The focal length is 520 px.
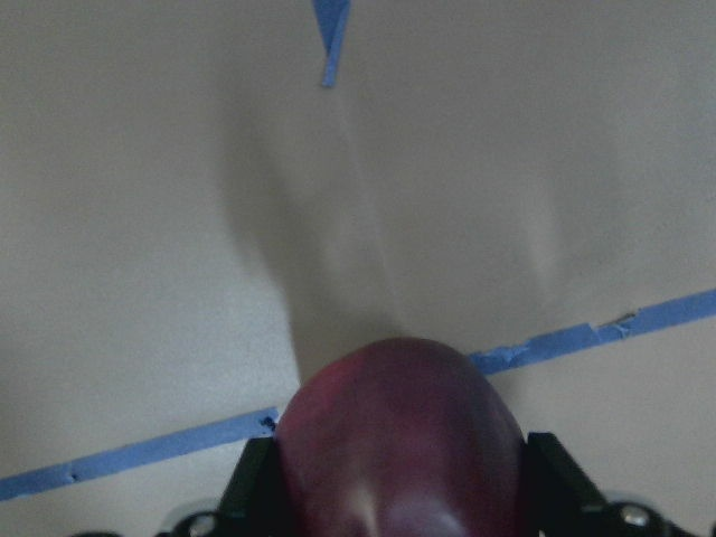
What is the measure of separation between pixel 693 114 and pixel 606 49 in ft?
0.107

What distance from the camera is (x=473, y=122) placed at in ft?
0.485

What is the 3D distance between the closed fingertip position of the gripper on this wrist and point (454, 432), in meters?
0.039

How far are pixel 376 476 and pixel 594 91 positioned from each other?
0.118m

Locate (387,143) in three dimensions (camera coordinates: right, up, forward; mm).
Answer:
(8, 36, 150)

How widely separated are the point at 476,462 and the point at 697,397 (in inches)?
4.29

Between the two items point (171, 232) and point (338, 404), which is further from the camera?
point (171, 232)

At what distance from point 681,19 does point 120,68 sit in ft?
0.500

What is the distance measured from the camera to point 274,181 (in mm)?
153

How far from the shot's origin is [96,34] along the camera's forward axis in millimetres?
138

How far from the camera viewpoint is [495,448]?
0.426 feet

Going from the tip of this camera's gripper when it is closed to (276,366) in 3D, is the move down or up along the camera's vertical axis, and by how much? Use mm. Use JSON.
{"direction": "up", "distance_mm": 25}

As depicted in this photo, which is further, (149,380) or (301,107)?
(149,380)

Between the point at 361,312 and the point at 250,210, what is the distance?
0.048 m

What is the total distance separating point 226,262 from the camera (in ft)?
0.532

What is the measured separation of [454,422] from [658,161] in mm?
97

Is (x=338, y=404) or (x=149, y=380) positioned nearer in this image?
(x=338, y=404)

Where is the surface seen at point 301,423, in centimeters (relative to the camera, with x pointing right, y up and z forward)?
(-1.6, -4.2, 13.9)

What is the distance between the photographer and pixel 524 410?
183mm

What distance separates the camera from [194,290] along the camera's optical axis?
0.543ft

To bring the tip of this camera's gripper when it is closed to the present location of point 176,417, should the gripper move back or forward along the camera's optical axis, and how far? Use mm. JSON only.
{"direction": "forward", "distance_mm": 23}

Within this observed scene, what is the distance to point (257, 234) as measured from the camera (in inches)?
6.26

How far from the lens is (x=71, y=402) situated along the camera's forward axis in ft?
0.590

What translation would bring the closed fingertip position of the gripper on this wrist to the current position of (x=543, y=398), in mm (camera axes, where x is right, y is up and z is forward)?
(52, 12, 21)

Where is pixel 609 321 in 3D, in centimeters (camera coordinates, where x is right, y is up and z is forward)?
(8.2, -1.7, 17.1)
